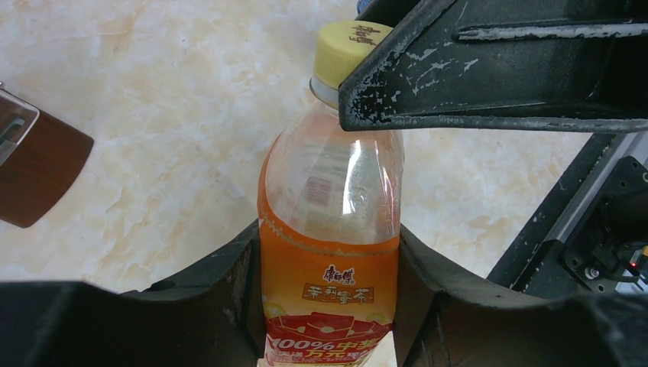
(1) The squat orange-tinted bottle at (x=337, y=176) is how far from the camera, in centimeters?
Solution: About 10.5 centimeters
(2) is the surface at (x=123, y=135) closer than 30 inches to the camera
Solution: Yes
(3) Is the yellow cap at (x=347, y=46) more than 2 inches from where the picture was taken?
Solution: Yes
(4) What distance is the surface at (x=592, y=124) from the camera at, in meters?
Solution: About 0.086 meters
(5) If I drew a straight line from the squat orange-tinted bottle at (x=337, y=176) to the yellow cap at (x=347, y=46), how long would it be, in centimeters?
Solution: About 3.8 centimeters
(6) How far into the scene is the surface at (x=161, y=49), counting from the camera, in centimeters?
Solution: About 34.4 centimeters
